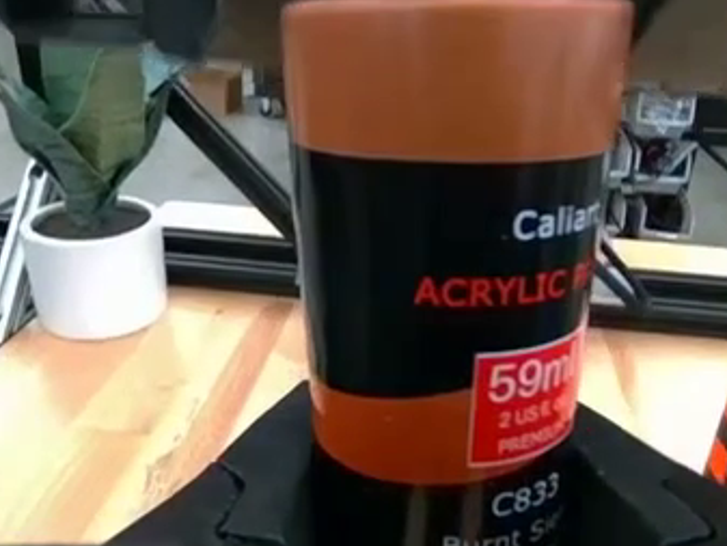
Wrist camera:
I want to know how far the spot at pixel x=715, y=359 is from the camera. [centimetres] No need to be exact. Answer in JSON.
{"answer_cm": 49}
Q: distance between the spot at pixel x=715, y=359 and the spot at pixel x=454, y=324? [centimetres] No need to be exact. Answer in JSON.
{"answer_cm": 49}
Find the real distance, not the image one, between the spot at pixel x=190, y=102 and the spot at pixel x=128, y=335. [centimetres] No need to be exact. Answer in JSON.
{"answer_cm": 17}
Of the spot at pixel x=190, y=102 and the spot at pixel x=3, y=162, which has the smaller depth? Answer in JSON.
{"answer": "spot at pixel x=190, y=102"}
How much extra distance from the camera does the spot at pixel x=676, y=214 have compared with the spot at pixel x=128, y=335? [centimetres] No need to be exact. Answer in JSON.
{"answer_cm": 168}
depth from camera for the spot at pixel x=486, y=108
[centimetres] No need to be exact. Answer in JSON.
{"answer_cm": 6}
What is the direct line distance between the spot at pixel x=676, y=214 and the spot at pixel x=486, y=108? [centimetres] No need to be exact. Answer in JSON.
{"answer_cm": 232}
